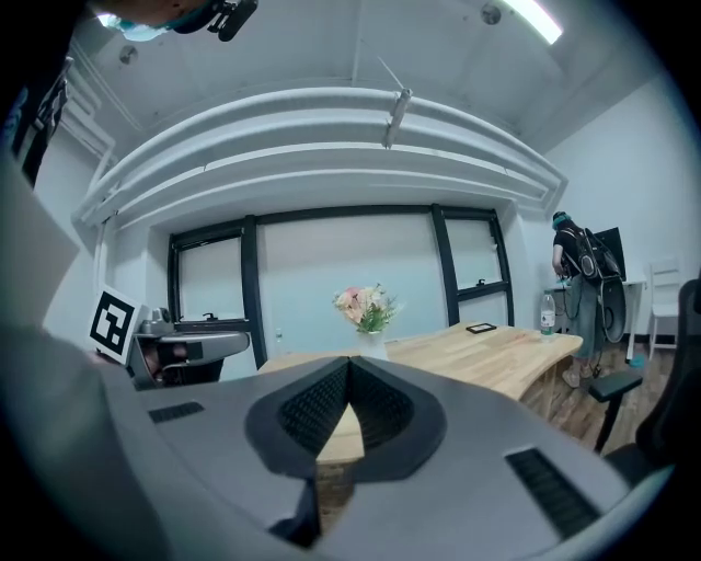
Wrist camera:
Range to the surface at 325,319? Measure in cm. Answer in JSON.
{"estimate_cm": 132.2}
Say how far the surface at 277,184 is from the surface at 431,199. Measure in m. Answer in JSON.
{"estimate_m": 1.300}
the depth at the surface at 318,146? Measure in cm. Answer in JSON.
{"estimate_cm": 94.3}
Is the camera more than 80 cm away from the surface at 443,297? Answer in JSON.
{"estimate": true}
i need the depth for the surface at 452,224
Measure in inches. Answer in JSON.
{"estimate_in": 60.2}
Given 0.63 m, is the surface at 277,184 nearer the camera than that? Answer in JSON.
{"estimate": false}
